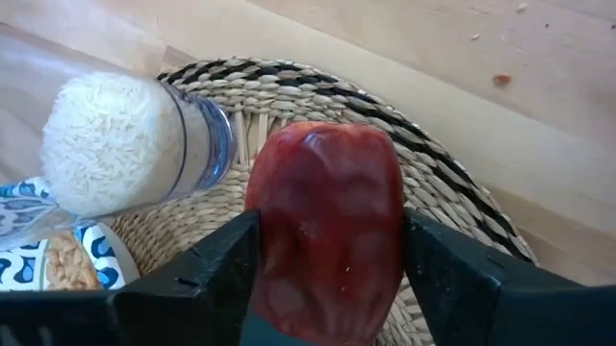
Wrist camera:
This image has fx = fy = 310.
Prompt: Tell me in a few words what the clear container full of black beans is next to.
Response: It holds white rice, not black beans.

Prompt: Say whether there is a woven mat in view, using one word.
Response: Yes

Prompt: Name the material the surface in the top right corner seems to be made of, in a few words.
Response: Light-coloured wood

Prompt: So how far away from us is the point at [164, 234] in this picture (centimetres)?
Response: Approximately 21.9 cm

